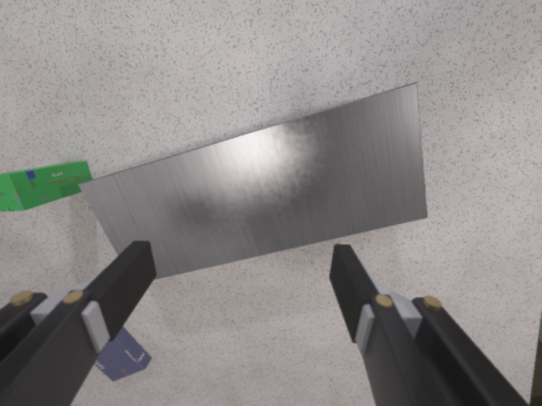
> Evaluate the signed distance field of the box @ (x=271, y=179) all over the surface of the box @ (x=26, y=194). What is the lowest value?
0.039 meters
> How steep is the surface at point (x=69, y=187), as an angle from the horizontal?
90 deg
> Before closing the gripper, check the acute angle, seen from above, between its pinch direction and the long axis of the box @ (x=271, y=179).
17 deg
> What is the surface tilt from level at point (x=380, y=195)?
0 deg
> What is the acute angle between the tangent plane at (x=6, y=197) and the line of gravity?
90 deg
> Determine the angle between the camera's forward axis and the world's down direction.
19 deg
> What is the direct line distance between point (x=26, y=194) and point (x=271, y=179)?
0.173 meters
